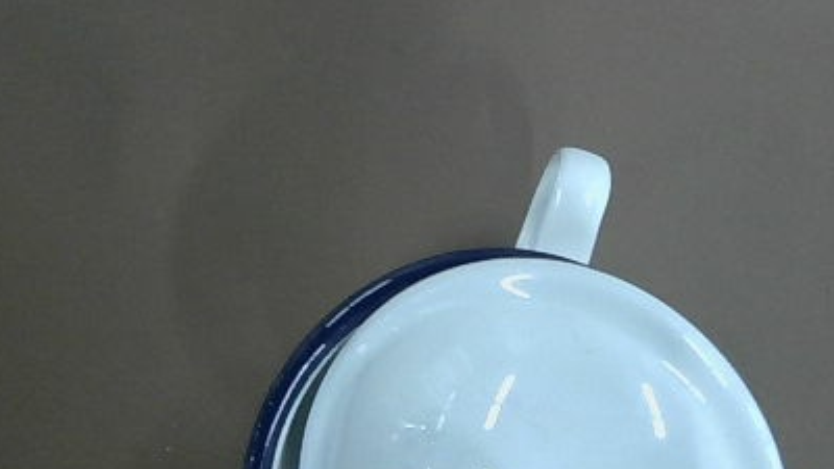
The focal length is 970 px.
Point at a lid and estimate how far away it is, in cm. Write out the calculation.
Position in the image: (534, 451)
Edge pixels: (303, 442), (772, 442)
Size in pixels = 772 − 303 = 469 px
Physical size ≈ 10.0 cm
Depth = focal length × physical size / size in pixels = 970 × 10.0 / 469 = 20.7 cm
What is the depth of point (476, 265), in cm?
21.0
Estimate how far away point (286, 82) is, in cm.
31.5
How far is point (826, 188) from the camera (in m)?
0.32
